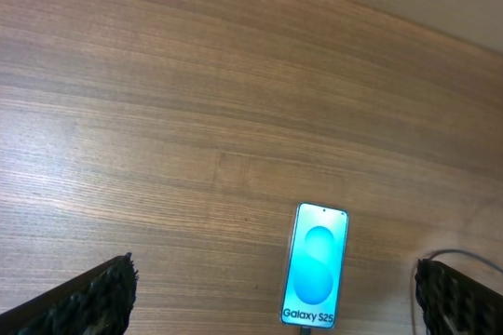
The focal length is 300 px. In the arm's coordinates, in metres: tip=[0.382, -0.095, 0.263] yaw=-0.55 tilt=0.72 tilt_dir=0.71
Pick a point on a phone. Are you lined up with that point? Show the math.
Phone: at (319, 238)
Going straight down, the gripper lands at: (220, 245)
Gap right in the image ≈ 0.122 m
Gap up in the image ≈ 0.008 m
Image right, in the arm's axes = (cos(yaw), sin(yaw)) = (cos(-0.55), sin(-0.55)) = (0.853, -0.523)
Image up, in the arm's axes = (-sin(yaw), cos(yaw)) = (0.523, 0.853)
Move = gap right × image right + gap up × image up = 0.122 × (0.853, -0.523) + 0.008 × (0.523, 0.853) = (0.108, -0.057) m
Goal = tip + move = (0.382, -0.095) + (0.108, -0.057) = (0.490, -0.152) m
Distance to move = √(0.108² + (-0.057)²) = 0.122 m
Lined up (within 0.02 m)? 0.122 ≥ 0.02, so no
